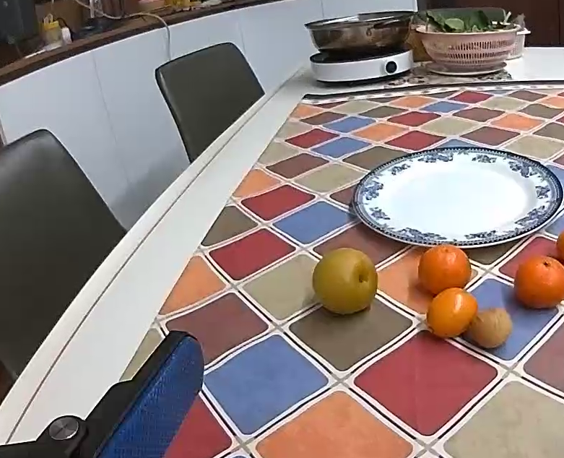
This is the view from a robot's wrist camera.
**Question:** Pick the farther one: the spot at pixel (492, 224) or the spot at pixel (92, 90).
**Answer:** The spot at pixel (92, 90).

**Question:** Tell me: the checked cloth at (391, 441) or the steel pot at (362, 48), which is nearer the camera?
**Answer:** The checked cloth.

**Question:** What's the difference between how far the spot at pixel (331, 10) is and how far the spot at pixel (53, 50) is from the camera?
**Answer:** About 38.6 inches.

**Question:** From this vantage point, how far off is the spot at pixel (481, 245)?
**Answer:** About 13.3 inches.

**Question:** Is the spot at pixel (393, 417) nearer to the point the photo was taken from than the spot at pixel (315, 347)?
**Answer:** Yes.

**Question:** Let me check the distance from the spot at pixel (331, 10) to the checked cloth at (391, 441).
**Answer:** About 82.3 inches.

